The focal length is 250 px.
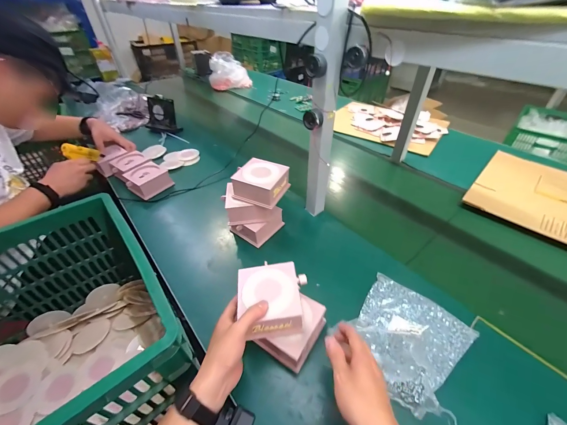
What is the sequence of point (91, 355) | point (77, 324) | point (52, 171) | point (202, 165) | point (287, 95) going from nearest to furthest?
point (91, 355) < point (77, 324) < point (52, 171) < point (202, 165) < point (287, 95)

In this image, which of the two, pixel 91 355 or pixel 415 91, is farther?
pixel 415 91

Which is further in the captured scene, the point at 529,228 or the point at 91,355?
the point at 529,228

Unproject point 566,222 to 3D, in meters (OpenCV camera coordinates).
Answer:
(0.740, 0.026, 0.655)

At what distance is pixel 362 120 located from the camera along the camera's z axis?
1.15 m

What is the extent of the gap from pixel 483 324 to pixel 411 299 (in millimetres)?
135

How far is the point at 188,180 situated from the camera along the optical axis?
87.6 centimetres

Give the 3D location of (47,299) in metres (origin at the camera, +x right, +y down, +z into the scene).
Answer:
(-0.591, 0.218, 0.626)

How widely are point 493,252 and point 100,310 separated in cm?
102.6

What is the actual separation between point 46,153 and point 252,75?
1194 millimetres

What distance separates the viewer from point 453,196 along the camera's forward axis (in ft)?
2.51

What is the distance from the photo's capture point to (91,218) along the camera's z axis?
1.966 feet

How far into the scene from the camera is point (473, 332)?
46.0 cm

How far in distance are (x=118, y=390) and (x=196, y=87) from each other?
1.83 m

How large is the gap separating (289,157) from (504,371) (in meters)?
0.87

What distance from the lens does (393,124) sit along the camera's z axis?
1.07 m

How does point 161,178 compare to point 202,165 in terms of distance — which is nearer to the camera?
point 161,178

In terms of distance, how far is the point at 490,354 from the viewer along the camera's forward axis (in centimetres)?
43.0

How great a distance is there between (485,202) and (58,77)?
50.30 inches

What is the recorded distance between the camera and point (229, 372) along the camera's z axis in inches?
13.90

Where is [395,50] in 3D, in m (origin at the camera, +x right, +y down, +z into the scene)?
(0.177, -0.256, 0.396)

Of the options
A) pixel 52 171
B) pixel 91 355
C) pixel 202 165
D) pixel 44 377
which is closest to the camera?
pixel 44 377

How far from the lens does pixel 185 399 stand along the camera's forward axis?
32.3 centimetres
